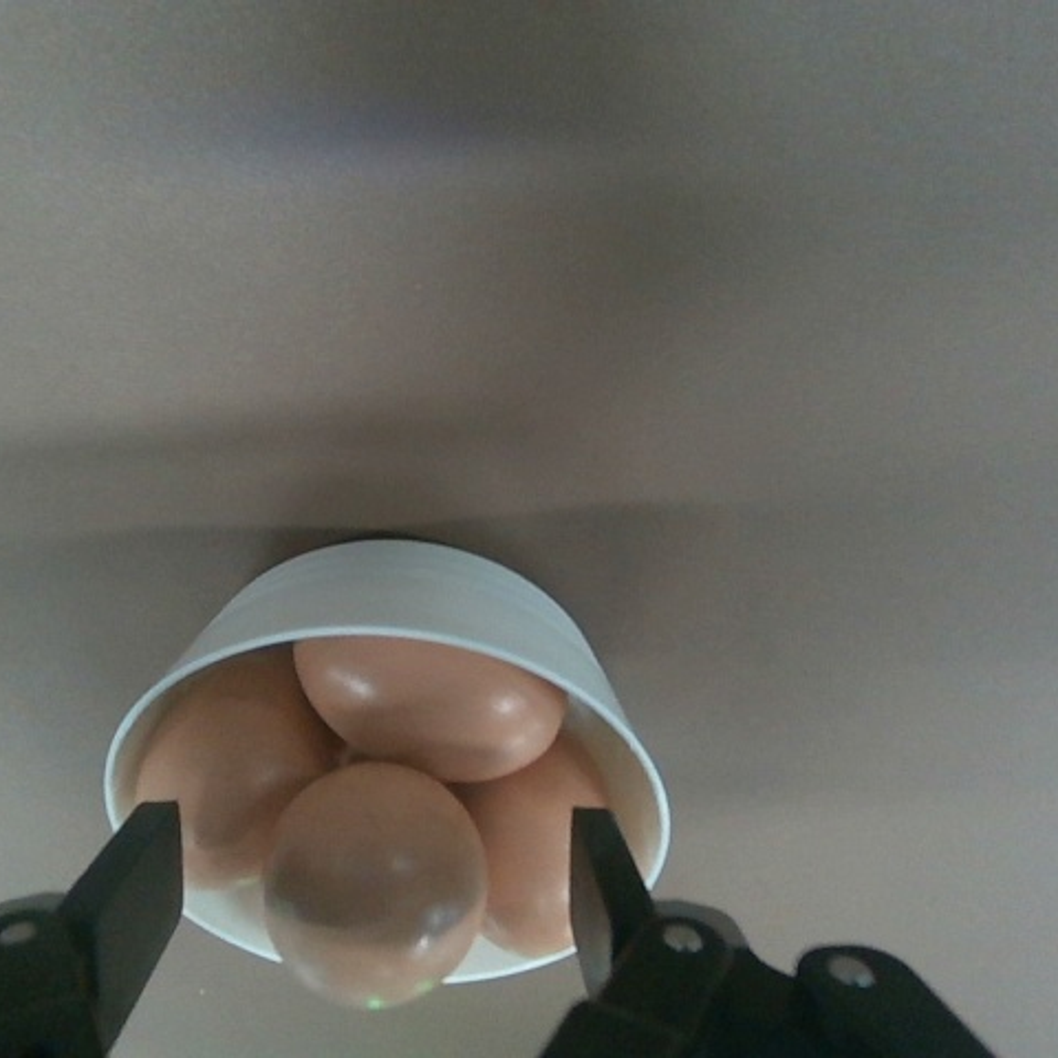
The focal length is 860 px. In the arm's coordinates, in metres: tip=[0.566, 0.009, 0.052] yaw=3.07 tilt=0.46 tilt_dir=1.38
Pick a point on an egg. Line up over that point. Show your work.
Egg: pixel (378, 878)
Where the gripper would land: (381, 842)
Error right in the picture ≈ 0.001 m
Error up in the picture ≈ 0.010 m, after correcting for the viewing angle (in raw pixels, the point is below the landing spot)
Picture right, in the arm's axes = (cos(yaw), sin(yaw)) = (cos(3.07), sin(3.07)) = (-0.997, 0.072)
Picture up, in the arm's axes = (-sin(yaw), cos(yaw)) = (-0.072, -0.997)
Move = error right × picture right + error up × picture up = 0.001 × (-0.997, 0.072) + 0.010 × (-0.072, -0.997) = (-0.002, -0.010) m
New position = tip + move = (0.566, 0.009) + (-0.002, -0.010) = (0.564, -0.001) m
Length of the move = √((-0.002)² + (-0.010)²) = 0.010 m
Lined up already (within 0.02 m)? 0.010 < 0.02, so yes
